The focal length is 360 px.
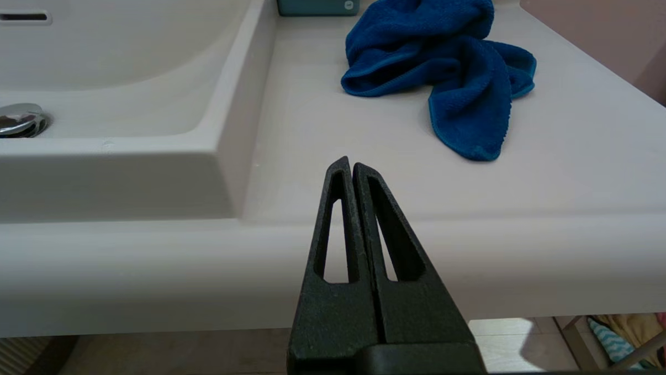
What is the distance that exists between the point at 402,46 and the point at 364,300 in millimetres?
296

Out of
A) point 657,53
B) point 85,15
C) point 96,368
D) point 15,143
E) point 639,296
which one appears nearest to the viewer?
point 15,143

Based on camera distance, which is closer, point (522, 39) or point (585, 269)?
point (585, 269)

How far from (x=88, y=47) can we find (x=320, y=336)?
525mm

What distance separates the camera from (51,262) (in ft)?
0.666

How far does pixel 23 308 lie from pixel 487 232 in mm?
286

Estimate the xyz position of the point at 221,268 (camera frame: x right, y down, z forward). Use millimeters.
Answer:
(-66, 47, 208)

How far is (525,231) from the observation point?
0.221 m

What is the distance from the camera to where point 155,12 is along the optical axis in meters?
0.431

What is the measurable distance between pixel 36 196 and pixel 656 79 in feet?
3.317

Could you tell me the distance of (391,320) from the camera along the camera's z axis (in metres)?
0.074

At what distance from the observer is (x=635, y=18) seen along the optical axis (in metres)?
0.629

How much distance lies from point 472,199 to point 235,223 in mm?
162

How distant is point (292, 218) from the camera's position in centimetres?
23.4

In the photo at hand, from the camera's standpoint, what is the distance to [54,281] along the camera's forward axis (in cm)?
20.3

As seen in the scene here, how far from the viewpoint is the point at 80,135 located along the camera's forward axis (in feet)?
1.286

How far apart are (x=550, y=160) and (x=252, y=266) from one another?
0.780ft

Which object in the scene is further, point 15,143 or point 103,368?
point 103,368

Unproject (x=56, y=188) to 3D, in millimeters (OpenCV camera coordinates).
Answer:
(-161, 0, 203)

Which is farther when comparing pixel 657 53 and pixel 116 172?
pixel 657 53

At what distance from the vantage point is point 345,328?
0.238ft

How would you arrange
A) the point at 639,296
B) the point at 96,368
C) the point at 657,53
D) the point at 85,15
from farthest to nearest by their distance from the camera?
the point at 96,368, the point at 657,53, the point at 85,15, the point at 639,296

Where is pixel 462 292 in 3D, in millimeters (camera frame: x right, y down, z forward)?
(80, 65, 221)
